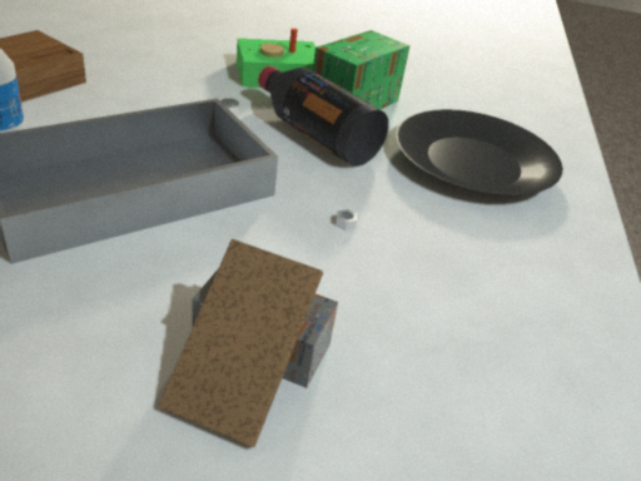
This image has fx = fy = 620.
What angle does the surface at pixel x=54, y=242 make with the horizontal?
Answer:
90 deg
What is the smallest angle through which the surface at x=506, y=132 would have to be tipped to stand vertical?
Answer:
65 deg
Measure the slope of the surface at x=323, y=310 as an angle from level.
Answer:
1 deg
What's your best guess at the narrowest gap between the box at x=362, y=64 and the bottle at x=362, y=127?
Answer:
0.4 in
